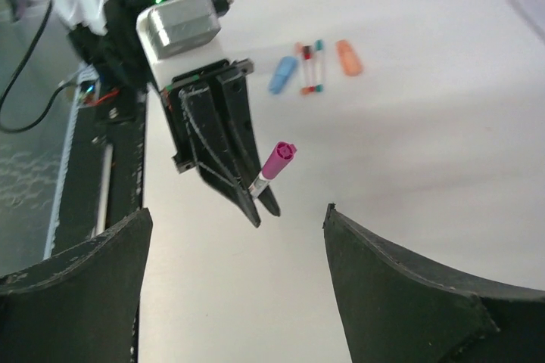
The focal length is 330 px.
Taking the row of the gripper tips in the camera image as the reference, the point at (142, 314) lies below it.
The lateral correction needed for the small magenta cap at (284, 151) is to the right.
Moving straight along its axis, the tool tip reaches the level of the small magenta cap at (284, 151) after 0.049 m.
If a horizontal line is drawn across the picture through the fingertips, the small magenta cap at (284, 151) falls above it.
